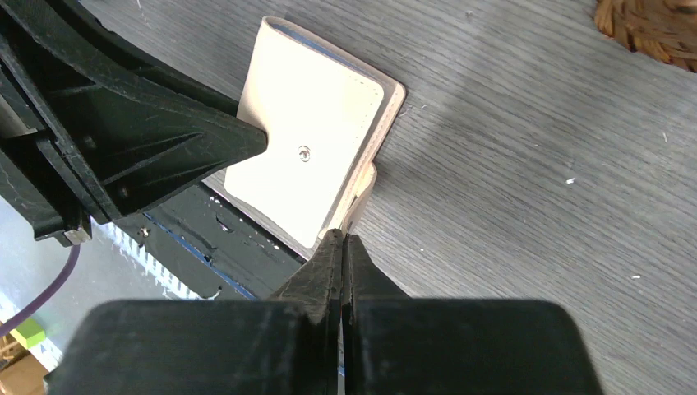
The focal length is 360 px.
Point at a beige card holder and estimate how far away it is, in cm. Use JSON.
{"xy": [323, 102], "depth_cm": 16.8}
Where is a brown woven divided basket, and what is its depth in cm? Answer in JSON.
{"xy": [652, 25], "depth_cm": 11.1}
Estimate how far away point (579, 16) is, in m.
0.128
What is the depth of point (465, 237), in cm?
17.9
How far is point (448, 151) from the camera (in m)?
0.168
